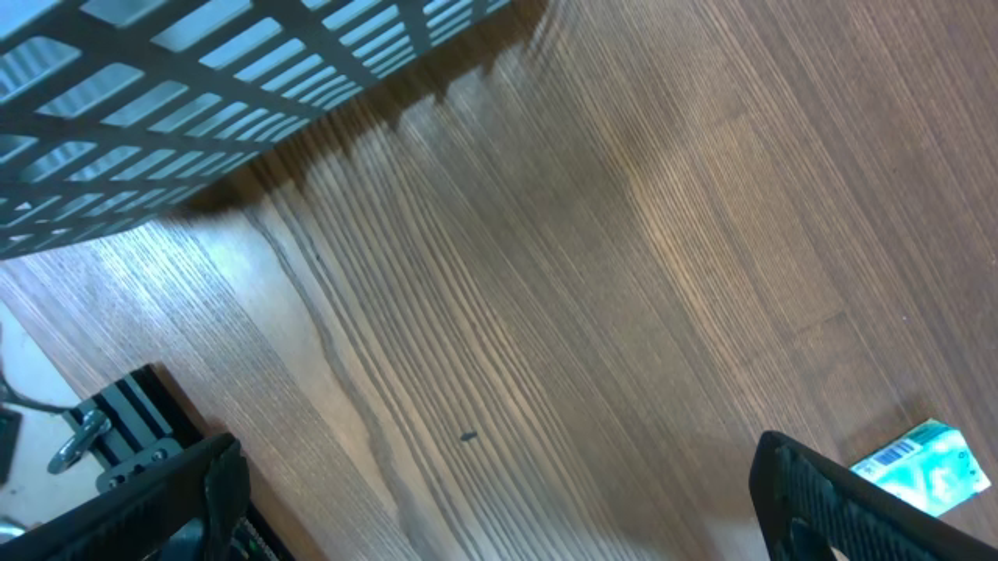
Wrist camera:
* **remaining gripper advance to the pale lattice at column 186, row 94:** 103 millimeters
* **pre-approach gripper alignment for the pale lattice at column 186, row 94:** 102 millimeters left, 55 millimeters up
